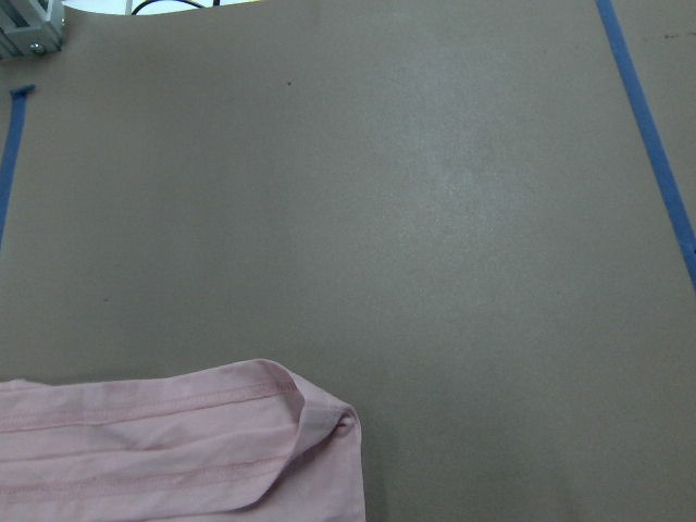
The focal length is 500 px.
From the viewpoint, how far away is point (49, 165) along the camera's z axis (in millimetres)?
322

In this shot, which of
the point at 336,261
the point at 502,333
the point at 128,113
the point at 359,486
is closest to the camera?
the point at 359,486

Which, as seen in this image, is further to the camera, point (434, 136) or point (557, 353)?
point (434, 136)

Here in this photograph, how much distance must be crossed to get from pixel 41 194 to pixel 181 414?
171 mm

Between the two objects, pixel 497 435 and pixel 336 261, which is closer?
pixel 497 435

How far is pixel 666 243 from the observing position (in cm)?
27.4

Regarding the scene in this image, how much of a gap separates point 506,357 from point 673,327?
3.44 inches

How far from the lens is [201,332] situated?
0.903 feet

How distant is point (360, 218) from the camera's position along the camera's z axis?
29.3 cm

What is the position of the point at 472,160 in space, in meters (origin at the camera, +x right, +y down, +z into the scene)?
(0.074, -0.059, 0.302)

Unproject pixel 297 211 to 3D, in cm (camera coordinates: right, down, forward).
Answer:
(-3.1, -2.8, 29.7)

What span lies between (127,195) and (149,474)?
0.535 feet

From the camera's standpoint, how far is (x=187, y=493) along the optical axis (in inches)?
9.61

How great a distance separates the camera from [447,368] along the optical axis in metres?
0.259

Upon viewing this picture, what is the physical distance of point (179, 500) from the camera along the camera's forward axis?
243mm

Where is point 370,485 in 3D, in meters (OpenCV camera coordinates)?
(0.010, 0.109, 0.242)

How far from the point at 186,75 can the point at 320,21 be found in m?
0.099

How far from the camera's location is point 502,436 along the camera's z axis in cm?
24.5

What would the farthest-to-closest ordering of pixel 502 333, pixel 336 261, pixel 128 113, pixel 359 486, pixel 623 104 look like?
pixel 128 113 → pixel 623 104 → pixel 336 261 → pixel 502 333 → pixel 359 486

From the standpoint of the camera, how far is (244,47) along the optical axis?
346 millimetres

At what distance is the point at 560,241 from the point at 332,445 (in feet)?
0.540

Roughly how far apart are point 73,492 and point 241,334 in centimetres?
11.2

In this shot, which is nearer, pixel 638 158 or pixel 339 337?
pixel 339 337
